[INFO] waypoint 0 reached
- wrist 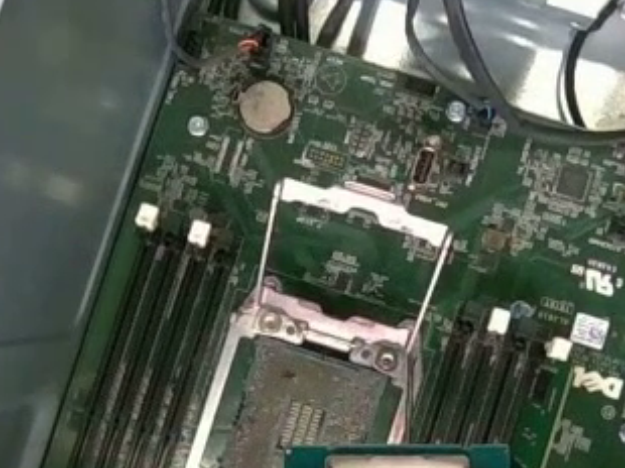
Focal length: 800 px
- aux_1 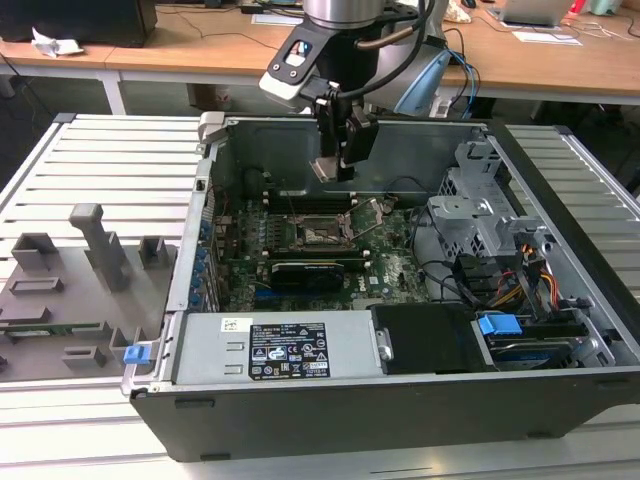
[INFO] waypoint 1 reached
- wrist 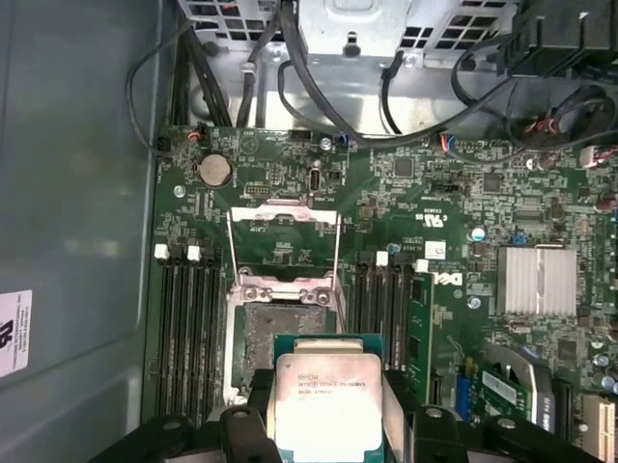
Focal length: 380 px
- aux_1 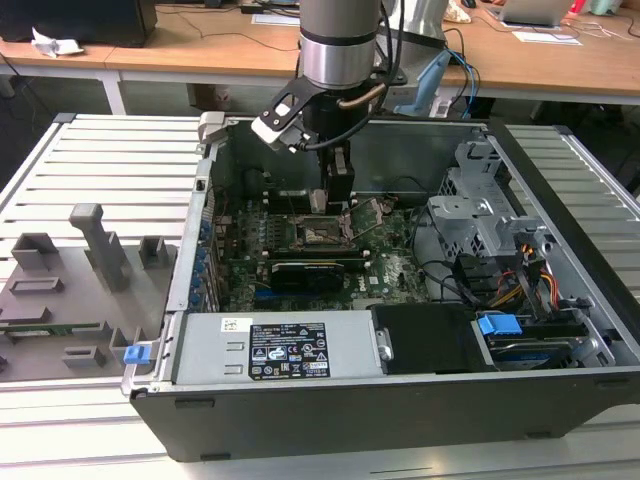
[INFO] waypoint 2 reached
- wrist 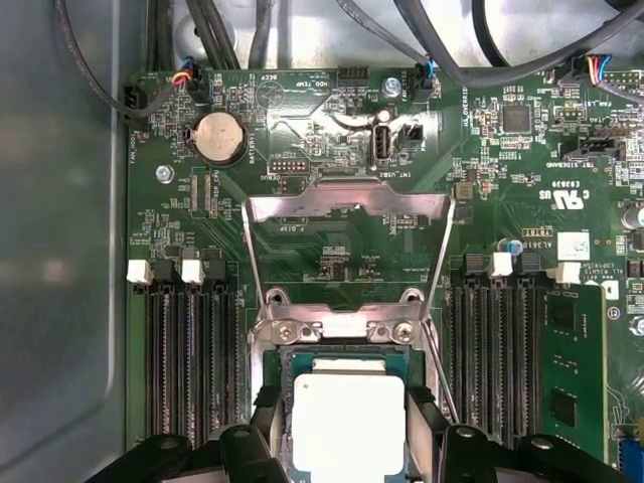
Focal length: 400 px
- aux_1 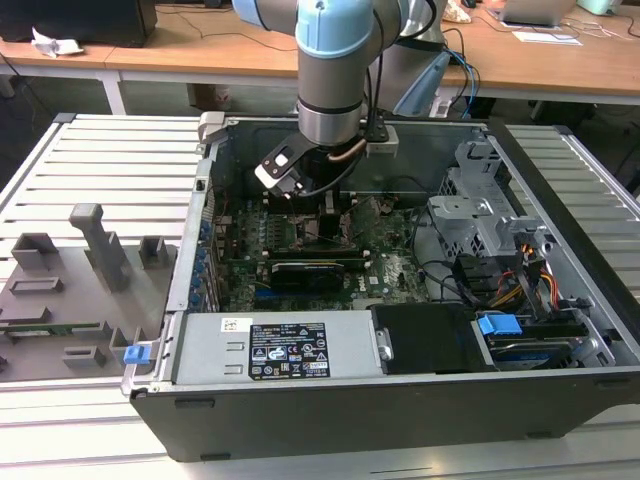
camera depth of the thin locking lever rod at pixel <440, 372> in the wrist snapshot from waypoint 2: 6.3 inches
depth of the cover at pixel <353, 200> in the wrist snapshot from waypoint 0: 12.2 inches
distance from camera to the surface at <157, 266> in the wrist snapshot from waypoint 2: 5.8 inches
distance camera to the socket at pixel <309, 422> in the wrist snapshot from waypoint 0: 11.9 inches
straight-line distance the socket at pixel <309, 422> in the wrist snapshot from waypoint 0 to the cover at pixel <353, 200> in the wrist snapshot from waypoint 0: 3.4 inches
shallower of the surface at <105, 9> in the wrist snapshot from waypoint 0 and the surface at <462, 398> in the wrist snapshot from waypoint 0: The surface at <105, 9> in the wrist snapshot from waypoint 0
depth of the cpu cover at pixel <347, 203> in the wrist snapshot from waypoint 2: 6.4 inches
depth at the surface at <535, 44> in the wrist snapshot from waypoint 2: 7.0 inches
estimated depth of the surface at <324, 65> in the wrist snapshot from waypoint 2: 7.1 inches
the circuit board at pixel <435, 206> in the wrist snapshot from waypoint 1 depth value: 9.8 inches
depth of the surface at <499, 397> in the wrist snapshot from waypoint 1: 7.8 inches
